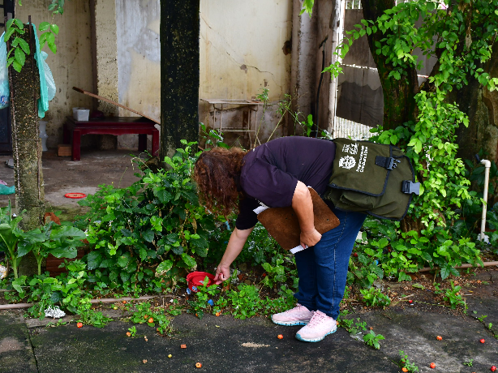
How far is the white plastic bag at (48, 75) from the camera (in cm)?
409.0
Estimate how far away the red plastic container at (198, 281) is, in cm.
387.3
